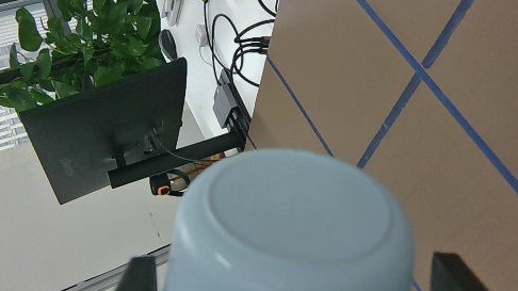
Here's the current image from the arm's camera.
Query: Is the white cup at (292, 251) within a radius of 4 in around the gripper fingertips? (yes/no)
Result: Yes
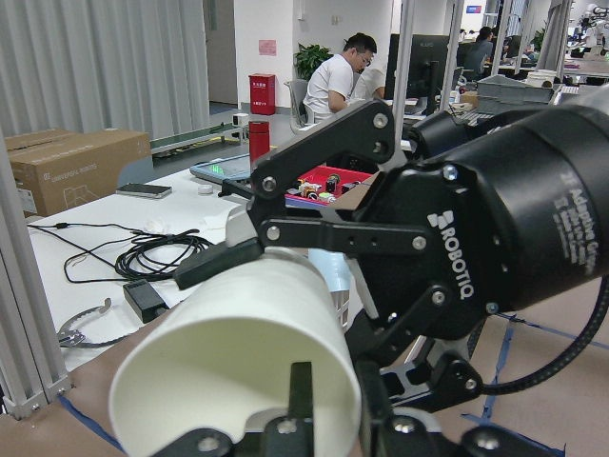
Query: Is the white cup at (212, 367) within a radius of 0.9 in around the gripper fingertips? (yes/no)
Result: No
